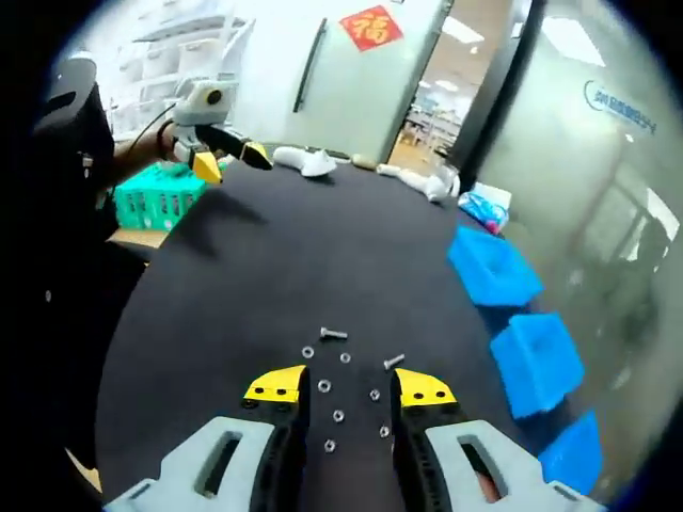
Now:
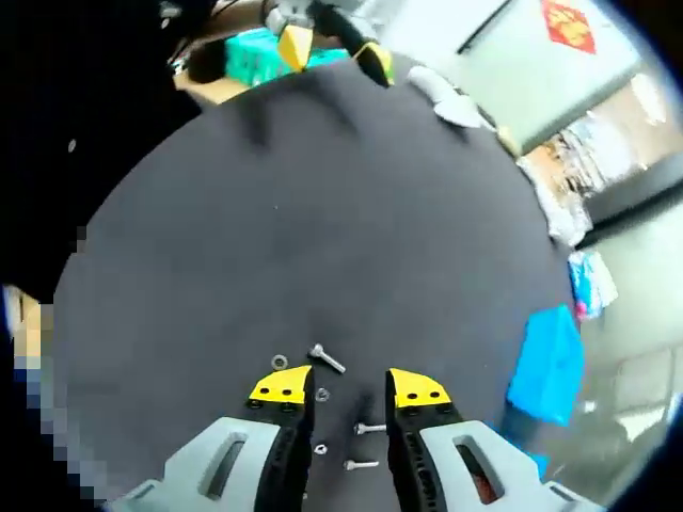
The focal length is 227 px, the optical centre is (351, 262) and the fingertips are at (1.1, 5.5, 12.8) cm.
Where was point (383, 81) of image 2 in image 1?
[267, 165]
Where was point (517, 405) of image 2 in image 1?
[486, 304]
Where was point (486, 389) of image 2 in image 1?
[455, 315]
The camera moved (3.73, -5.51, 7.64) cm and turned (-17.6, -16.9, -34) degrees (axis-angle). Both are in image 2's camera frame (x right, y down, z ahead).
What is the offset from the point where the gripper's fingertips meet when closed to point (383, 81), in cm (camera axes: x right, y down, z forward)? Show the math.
Match in image 1: (267, 165)
Lens distortion: too large to triangulate
Estimated depth ~ 15.4 cm
Right of the camera ~ 2.9 cm
Down from the camera ~ -16.4 cm
Offset = (right, down, depth) - fingertips = (2.9, -16.4, 15.4) - (1.1, 5.5, 12.8) = (1.8, -21.9, 2.6) cm
Between the fingers? no
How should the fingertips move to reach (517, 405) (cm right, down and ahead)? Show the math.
Match in image 1: (486, 304)
Lens distortion: too large to triangulate
Estimated depth ~ 16.3 cm
Right of the camera ~ 18.5 cm
Down from the camera ~ 16.0 cm
Offset = (right, down, depth) - fingertips = (18.5, 16.0, 16.3) - (1.1, 5.5, 12.8) = (17.4, 10.5, 3.5) cm
Between the fingers? no
